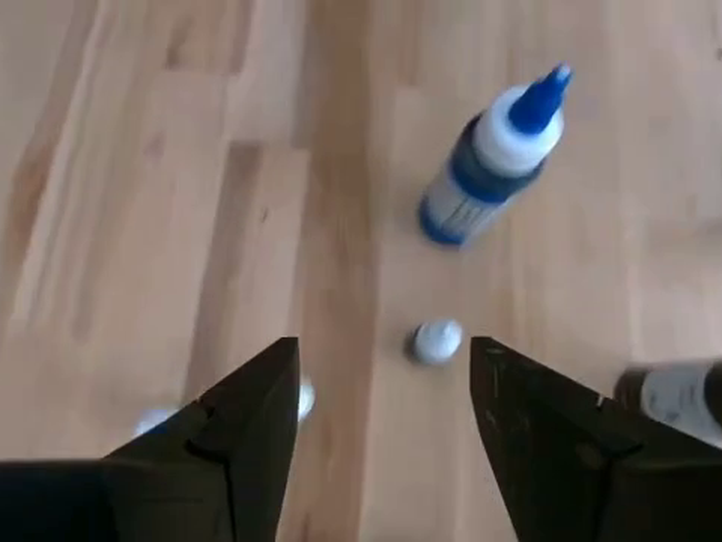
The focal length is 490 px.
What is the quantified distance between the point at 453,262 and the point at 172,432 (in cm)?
21.1

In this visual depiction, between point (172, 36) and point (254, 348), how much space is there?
0.19 meters

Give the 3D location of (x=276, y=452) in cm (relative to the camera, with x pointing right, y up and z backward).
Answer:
(-1.4, -3.1, -8.2)

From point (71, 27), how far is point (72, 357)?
188 millimetres

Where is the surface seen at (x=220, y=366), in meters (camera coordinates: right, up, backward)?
(-0.068, -0.046, -0.233)

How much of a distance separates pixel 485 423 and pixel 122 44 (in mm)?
287

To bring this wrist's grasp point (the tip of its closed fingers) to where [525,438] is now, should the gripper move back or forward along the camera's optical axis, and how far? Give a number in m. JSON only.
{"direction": "back", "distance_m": 0.029}

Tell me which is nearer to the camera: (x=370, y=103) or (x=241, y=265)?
(x=241, y=265)

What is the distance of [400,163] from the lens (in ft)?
0.89

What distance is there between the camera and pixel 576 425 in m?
0.07

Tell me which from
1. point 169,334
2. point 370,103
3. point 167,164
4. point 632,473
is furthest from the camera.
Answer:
point 370,103

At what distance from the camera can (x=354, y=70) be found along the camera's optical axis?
0.29 meters

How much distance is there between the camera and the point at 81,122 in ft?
0.84

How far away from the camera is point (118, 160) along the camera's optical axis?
25.4cm

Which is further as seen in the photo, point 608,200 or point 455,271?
point 608,200

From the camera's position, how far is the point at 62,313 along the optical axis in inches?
9.06

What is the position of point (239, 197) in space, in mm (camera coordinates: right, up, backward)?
(-64, 38, -256)

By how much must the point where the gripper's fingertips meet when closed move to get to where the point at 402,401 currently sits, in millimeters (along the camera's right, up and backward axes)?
(13, -44, -129)

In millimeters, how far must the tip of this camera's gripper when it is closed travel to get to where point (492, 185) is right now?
108

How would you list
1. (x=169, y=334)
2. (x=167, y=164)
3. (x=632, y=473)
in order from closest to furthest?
(x=632, y=473)
(x=169, y=334)
(x=167, y=164)

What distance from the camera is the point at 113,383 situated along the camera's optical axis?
0.23 metres

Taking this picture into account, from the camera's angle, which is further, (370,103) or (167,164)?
(370,103)

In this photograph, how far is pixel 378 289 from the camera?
252 mm

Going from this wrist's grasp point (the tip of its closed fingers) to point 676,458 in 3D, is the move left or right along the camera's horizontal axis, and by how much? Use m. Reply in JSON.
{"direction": "right", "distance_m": 0.030}

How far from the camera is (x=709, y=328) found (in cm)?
26.7

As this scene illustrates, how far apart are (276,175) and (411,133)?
0.263ft

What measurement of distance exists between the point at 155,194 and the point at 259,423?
21.1cm
